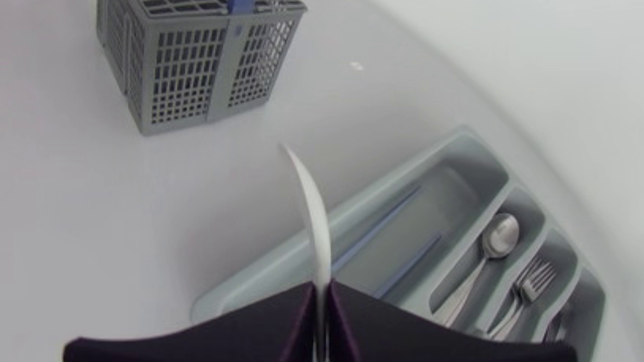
The range from the camera to the organizer at (249, 285) is 0.211 m.
The surface at (114, 100) lies at roughly 0.305 m from the camera.
The camera sees the surface at (515, 43) at a depth of 0.571 m.
